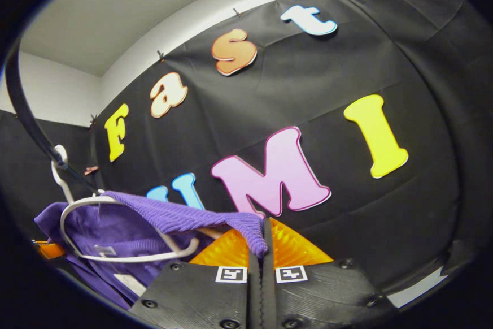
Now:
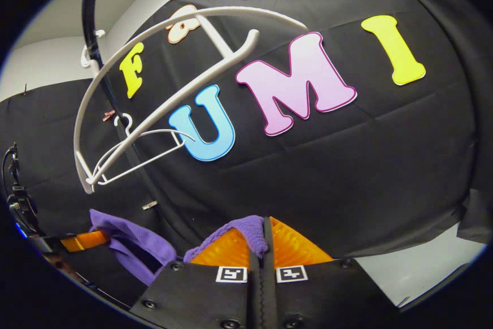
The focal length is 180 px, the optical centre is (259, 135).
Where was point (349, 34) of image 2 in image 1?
[329, 124]
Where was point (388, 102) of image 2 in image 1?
[363, 198]
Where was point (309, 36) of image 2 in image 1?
[286, 132]
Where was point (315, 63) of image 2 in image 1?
[290, 163]
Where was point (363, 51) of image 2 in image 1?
[342, 146]
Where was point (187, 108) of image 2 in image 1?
[164, 189]
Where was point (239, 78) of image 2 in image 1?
[214, 172]
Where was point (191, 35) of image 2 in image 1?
[172, 112]
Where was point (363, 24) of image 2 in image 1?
[346, 112]
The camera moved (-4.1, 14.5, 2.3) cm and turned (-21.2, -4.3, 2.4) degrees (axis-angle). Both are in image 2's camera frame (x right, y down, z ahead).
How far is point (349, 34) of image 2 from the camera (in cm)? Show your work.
Same point in image 1: (329, 124)
Lens distortion: too large to triangulate
Depth ≈ 45.3 cm
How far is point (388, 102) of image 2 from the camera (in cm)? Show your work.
Same point in image 1: (363, 198)
Lens distortion: too large to triangulate
Depth ≈ 46.2 cm
